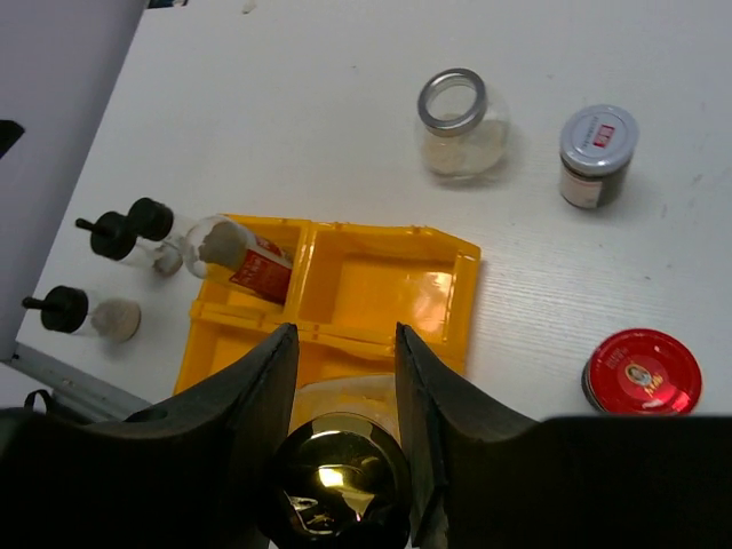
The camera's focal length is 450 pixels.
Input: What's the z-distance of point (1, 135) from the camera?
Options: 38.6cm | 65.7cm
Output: 38.6cm
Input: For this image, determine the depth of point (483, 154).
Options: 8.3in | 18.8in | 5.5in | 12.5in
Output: 18.8in
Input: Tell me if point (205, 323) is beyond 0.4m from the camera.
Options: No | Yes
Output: Yes
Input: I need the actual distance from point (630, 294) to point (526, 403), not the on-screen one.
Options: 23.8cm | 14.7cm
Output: 14.7cm
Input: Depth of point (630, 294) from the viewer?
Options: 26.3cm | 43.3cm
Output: 43.3cm
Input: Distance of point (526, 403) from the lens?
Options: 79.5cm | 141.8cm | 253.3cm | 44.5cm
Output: 44.5cm
